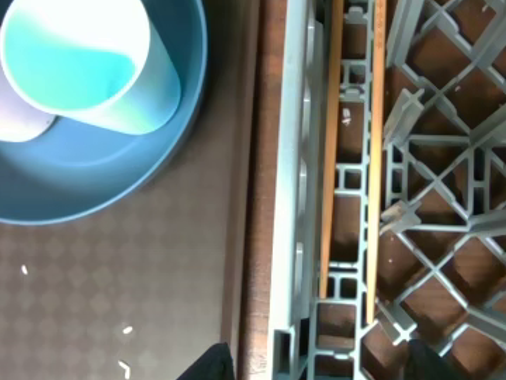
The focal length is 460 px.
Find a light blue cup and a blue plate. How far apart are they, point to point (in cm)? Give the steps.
Light blue cup: at (89, 68), depth ≈ 28.2 cm
Blue plate: at (45, 180), depth ≈ 30.5 cm
Gap across the image ≈ 7.9 cm
Depth gap = 30.5 - 28.2 = 2.3 cm
Straight-line distance = √(gap across the image² + depth gap²) = √(7.9² + 2.3²) = 8.2 cm
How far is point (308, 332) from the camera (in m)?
0.28
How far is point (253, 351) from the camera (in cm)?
29.1
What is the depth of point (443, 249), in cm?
28.6
